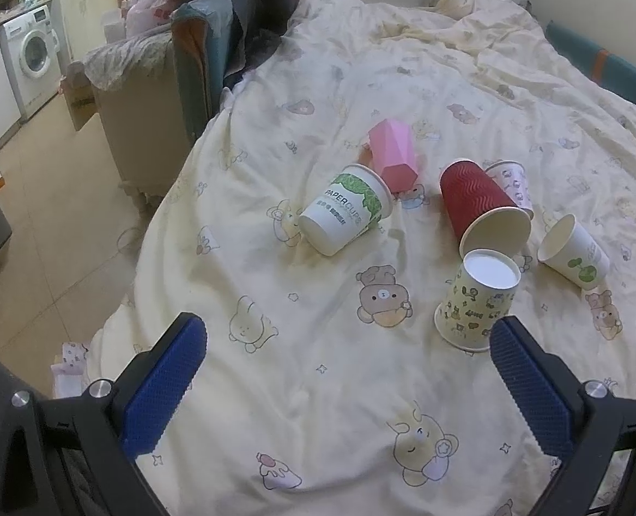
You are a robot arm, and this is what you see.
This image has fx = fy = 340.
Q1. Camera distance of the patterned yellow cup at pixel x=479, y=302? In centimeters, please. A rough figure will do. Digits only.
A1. 24

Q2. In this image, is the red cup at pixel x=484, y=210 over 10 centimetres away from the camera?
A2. yep

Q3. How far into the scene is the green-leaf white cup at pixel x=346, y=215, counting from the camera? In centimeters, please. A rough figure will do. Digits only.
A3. 32

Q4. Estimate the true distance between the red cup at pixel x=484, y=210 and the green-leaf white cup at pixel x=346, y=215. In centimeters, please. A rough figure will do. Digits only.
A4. 14

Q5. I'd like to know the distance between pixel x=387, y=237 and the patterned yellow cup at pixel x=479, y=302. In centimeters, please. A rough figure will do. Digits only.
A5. 14

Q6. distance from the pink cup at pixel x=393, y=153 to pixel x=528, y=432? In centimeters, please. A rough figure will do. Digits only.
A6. 35

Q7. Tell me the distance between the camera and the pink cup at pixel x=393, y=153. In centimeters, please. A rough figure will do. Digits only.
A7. 40

